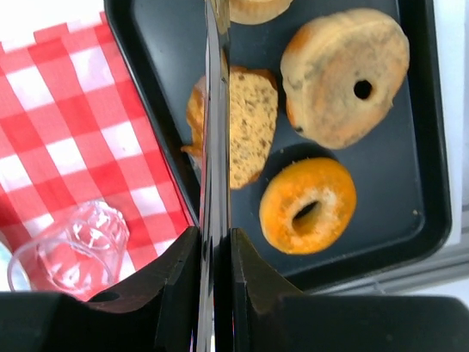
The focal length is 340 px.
Looking at the picture, what's the actual width of the orange doughnut near (318, 181)?
9.7 cm

Which is closer to where the photo was taken from, the black tray near (398, 225) or the orange doughnut near (318, 181)?
The orange doughnut

